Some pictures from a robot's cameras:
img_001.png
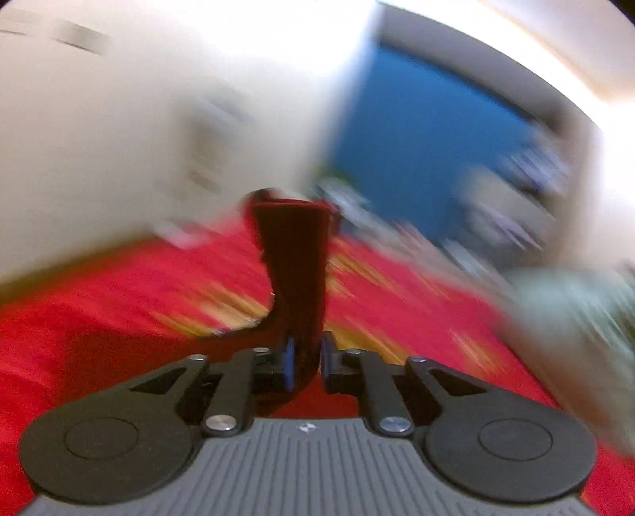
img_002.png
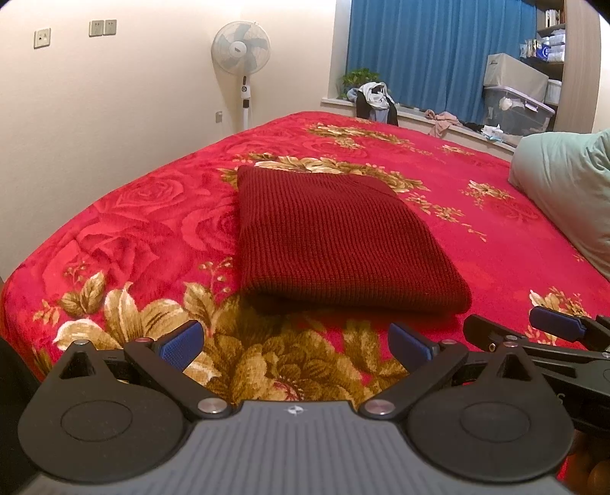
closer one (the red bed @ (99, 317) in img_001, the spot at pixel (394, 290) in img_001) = The red bed @ (99, 317) in img_001
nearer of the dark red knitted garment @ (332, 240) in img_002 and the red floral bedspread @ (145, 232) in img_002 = The dark red knitted garment
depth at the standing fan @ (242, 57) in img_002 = 161.2 centimetres
